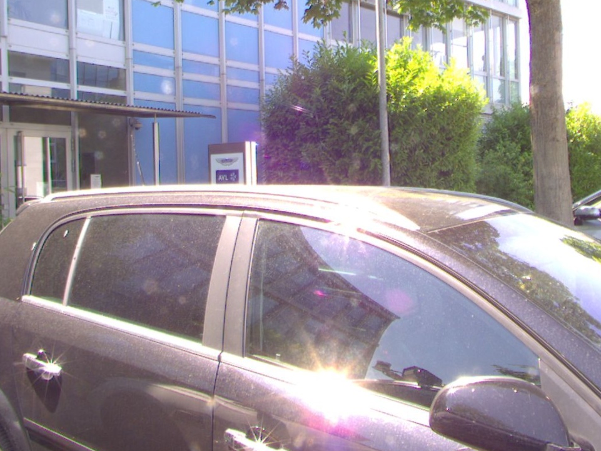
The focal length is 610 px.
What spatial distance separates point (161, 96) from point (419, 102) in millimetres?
5025

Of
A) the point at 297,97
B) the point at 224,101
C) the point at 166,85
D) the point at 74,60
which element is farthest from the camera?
the point at 224,101

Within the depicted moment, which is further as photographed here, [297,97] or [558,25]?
[297,97]

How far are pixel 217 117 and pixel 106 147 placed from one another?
2513 mm

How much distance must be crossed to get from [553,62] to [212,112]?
9.00 m

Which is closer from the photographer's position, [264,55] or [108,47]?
[108,47]

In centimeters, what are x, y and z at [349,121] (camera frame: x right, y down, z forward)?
(88, -178, 1085)

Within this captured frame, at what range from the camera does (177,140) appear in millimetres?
12356

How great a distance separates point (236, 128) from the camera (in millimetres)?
13571

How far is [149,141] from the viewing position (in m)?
11.9

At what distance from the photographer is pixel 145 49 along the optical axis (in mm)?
11671

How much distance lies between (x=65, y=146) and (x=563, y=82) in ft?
34.6

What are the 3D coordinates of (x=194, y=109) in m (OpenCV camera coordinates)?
(-2.22, -2.32, 12.66)

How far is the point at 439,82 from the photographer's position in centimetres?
1072

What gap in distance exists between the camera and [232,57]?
44.1 ft

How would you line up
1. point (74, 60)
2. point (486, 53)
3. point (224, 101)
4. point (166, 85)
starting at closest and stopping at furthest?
point (74, 60) → point (166, 85) → point (224, 101) → point (486, 53)

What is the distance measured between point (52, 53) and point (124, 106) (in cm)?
192

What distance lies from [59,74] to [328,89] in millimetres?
5243

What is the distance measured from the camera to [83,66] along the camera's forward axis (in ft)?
36.6

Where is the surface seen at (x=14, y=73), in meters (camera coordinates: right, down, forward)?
(-5.29, -2.71, 11.23)

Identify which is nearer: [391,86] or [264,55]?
[391,86]

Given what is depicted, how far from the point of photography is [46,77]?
11.8m

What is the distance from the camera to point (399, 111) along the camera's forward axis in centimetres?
1039
